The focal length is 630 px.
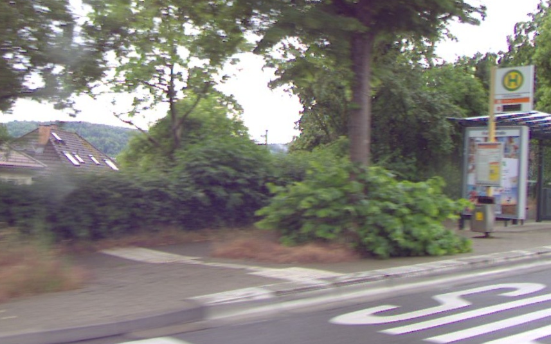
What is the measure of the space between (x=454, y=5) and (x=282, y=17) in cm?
326

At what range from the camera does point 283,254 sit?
31.8 feet

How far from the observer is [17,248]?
7501mm

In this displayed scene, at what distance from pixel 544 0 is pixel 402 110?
11.1 meters

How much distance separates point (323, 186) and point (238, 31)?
4.68 meters

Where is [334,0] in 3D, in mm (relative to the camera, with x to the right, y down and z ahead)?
(990, -2875, 11358)

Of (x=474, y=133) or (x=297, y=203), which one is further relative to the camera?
(x=474, y=133)

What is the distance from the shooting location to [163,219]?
13394mm

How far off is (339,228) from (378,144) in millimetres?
10585

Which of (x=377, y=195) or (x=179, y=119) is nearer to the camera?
(x=377, y=195)

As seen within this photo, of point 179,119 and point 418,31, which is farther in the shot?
point 179,119

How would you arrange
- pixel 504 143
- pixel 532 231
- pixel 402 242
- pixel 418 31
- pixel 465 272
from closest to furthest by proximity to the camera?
1. pixel 465 272
2. pixel 402 242
3. pixel 418 31
4. pixel 532 231
5. pixel 504 143

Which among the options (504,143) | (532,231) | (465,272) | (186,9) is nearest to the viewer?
(465,272)

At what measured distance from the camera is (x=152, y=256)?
10057 millimetres

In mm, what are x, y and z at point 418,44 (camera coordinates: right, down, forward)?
(4597, -4053, 22092)

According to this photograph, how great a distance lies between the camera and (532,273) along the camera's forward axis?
9608mm

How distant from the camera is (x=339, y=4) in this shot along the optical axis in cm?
1134

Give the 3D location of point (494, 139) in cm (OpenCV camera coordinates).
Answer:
(442, -66, 1429)

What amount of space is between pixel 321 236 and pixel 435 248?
176 cm

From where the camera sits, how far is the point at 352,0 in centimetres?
1137

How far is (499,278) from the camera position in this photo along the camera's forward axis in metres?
9.17

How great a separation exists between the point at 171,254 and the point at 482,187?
7.46m

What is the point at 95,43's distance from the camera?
11.1 m
